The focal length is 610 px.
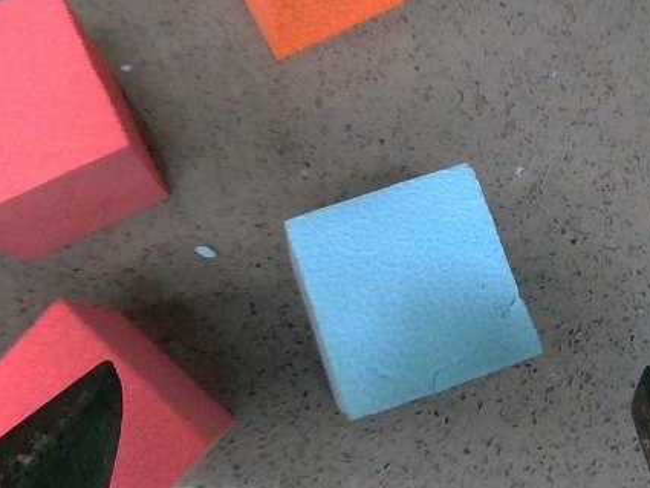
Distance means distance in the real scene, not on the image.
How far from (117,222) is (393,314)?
11.9cm

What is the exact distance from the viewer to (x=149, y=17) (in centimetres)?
24.9

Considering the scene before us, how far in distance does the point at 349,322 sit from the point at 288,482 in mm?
81

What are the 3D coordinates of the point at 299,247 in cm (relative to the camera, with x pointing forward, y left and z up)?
(17.0, 0.7, -0.1)

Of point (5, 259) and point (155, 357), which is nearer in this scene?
point (155, 357)

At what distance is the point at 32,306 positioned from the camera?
0.22 meters

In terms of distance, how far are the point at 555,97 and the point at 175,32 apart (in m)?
0.16

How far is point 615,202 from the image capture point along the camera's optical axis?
0.795ft

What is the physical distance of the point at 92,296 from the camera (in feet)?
0.73

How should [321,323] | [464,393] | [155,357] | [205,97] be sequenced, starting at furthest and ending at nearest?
[205,97] → [464,393] → [155,357] → [321,323]

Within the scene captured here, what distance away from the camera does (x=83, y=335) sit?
0.16m

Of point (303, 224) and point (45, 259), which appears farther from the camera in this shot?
point (45, 259)

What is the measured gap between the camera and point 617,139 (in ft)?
0.81

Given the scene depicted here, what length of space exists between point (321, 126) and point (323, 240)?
0.280 ft

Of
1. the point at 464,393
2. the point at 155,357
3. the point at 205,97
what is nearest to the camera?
the point at 155,357

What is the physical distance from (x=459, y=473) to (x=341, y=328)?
0.296 ft

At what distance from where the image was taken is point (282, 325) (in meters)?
0.22

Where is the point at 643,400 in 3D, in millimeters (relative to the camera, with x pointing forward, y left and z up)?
(99, -52, -25)

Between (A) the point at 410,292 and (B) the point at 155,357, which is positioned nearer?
(A) the point at 410,292

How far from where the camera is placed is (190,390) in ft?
0.65

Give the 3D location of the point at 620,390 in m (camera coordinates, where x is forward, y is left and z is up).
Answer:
(0.226, -0.110, -0.055)

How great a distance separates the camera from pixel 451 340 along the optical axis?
0.17 metres

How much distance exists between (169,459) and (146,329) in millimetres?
73
